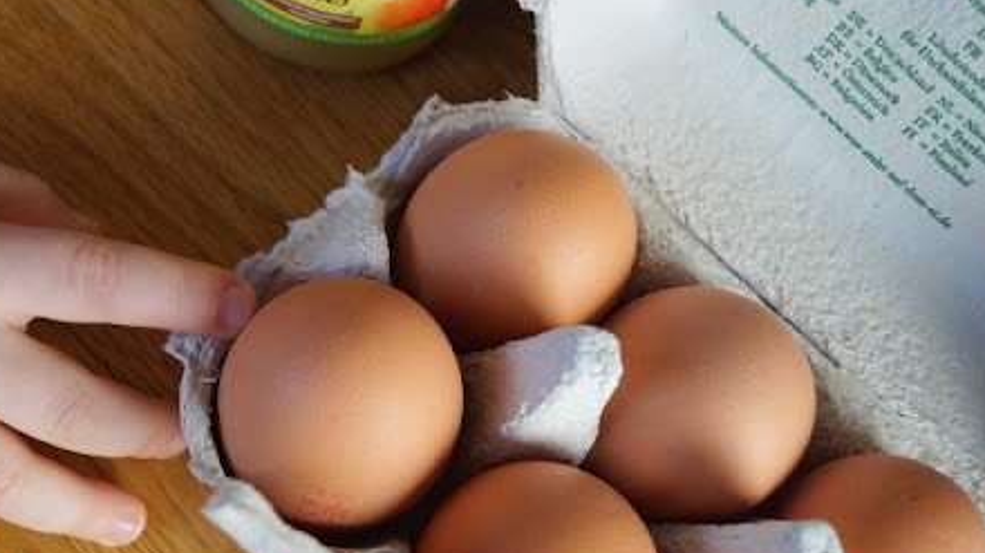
Could you tell me the width of the brown egg @ (341, 404)? In centimeters, please. No need to be exact. Digits only. 4
